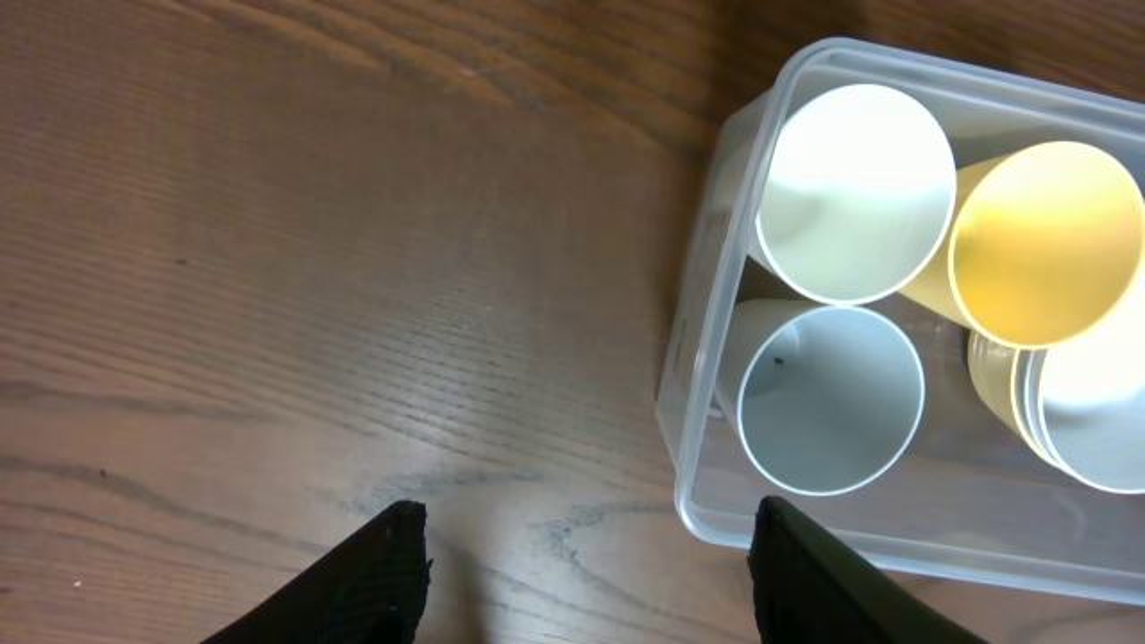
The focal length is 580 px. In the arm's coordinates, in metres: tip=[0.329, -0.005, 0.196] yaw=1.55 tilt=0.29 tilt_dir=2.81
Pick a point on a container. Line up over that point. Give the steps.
Container: at (972, 516)
Where the gripper would land: (538, 313)
Error right in the picture ≈ 0.259 m
Error up in the picture ≈ -0.124 m
Picture right, in the arm's axes = (cos(yaw), sin(yaw)) = (cos(1.55), sin(1.55)) = (0.021, 1.000)
Picture up, in the arm's axes = (-sin(yaw), cos(yaw)) = (-1.000, 0.021)
Move = error right × picture right + error up × picture up = 0.259 × (0.021, 1.000) + (-0.124) × (-1.000, 0.021) = (0.129, 0.256) m
New position = tip + move = (0.329, -0.005) + (0.129, 0.256) = (0.458, 0.251) m
Distance to move = √(0.129² + 0.256²) = 0.287 m
Lined up to begin with (within 0.02 m)? 0.287 ≥ 0.02, so no
